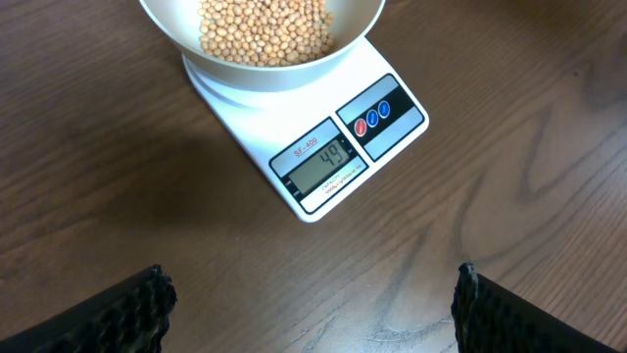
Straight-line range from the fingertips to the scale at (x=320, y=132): 188 millimetres.
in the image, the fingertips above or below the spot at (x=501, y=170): Below.
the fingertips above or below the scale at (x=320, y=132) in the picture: Below.
